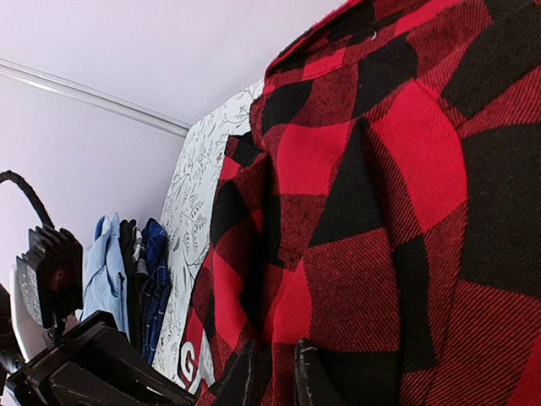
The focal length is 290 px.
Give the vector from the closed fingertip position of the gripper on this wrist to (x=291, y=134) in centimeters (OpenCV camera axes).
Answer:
(0.9, -8.7, 5.3)

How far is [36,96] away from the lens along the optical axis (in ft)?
1.511

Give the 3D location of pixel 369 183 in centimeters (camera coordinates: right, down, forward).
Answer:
(3.0, -0.6, 8.6)

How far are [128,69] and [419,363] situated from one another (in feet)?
1.561

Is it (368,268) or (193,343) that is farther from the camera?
(193,343)

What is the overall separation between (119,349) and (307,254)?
0.137 m

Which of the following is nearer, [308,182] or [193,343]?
[308,182]

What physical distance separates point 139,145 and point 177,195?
0.224 metres

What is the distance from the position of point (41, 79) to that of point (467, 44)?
72.4 centimetres

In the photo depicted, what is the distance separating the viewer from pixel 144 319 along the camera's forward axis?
0.341 meters

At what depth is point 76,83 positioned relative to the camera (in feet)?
1.597

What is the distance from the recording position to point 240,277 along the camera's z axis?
0.456ft

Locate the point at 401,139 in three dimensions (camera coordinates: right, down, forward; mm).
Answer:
(41, -20, 84)

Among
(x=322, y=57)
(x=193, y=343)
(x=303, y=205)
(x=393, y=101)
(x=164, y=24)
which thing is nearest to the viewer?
(x=393, y=101)

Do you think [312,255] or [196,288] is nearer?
[312,255]

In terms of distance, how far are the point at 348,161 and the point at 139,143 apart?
1.996 ft

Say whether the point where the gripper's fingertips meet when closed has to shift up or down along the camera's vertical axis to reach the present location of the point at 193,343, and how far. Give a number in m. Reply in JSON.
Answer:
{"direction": "down", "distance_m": 0.063}

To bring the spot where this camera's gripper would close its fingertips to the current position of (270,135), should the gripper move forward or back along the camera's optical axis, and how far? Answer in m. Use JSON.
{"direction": "forward", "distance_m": 0.076}

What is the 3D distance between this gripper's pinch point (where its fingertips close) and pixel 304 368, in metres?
0.025

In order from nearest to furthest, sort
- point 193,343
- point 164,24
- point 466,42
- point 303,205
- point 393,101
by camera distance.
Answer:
point 466,42 < point 393,101 < point 303,205 < point 193,343 < point 164,24

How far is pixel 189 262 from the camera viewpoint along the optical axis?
0.305 m

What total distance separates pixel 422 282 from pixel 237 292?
3.53 inches

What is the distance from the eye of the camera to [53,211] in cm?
50.4

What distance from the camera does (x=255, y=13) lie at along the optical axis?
19.9cm

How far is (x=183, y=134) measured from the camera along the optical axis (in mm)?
626

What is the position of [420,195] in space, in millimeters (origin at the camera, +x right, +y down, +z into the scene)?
(43, -2, 77)

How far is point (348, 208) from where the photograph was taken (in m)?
0.090
